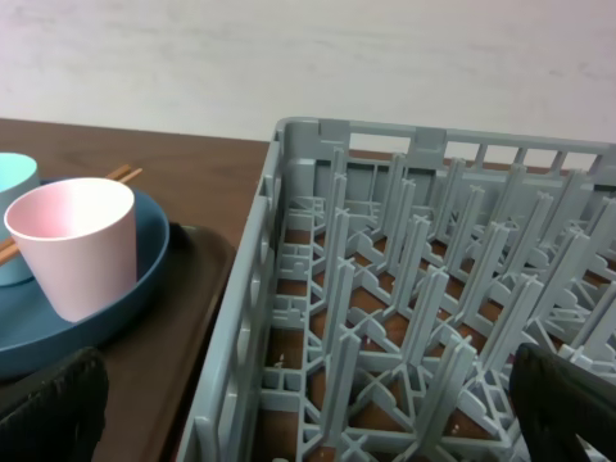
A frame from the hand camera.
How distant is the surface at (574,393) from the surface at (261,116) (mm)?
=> Approximately 558 mm
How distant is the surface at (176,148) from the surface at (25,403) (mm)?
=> Approximately 534 mm
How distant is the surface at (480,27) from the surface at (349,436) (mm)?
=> Approximately 492 mm
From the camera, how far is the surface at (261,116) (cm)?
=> Approximately 58.7 cm
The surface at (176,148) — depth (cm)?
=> Approximately 56.5 cm
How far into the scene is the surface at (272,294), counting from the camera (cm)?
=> Approximately 31.0 cm
